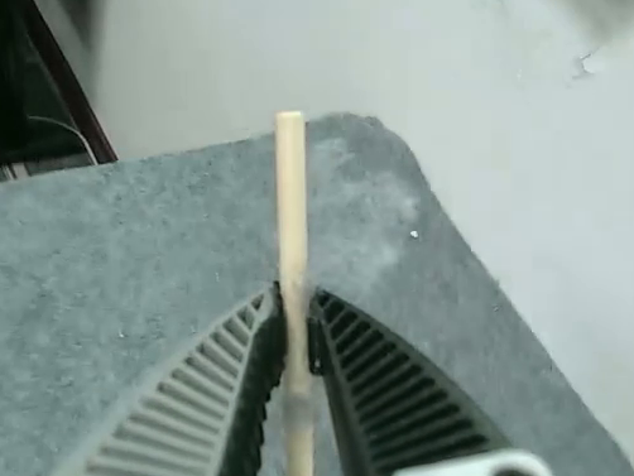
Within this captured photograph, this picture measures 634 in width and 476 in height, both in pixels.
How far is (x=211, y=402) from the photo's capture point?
0.311ft

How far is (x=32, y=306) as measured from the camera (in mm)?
397

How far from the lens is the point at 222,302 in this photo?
0.45 metres

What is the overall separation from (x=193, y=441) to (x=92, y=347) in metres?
0.34

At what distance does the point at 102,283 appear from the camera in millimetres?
422

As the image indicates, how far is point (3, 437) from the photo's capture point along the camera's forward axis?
0.36m

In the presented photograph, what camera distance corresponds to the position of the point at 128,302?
423 millimetres

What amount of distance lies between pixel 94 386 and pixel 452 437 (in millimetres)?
352

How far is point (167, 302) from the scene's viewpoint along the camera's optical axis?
1.422 feet

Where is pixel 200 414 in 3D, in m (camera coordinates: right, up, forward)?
(-0.018, -0.028, 0.092)

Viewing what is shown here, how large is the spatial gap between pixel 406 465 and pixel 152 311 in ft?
1.21

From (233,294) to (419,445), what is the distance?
379 mm

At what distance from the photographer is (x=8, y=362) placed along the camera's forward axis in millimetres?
375

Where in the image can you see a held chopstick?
(289, 207)

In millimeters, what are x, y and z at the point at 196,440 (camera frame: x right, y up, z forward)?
(-18, -30, 88)
